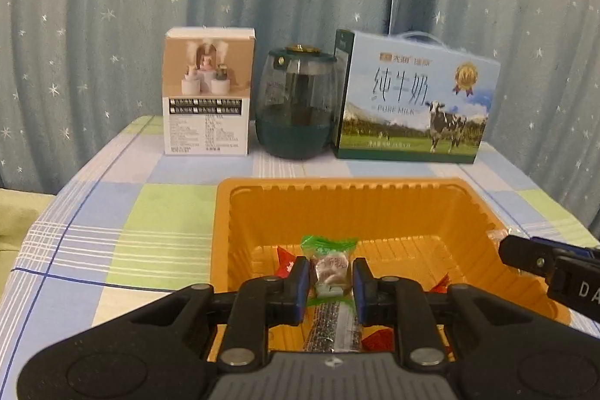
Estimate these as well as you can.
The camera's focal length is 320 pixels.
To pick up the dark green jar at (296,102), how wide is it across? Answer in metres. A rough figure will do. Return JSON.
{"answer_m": 0.12}
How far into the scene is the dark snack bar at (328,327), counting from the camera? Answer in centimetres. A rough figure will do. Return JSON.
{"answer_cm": 23}
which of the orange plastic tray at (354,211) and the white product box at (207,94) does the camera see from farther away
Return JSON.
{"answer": "white product box"}
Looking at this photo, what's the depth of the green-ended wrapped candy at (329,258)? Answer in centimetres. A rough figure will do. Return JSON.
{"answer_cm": 15}
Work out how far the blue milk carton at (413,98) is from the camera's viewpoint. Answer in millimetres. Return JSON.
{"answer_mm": 498}
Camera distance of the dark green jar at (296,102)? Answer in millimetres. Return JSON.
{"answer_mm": 457}
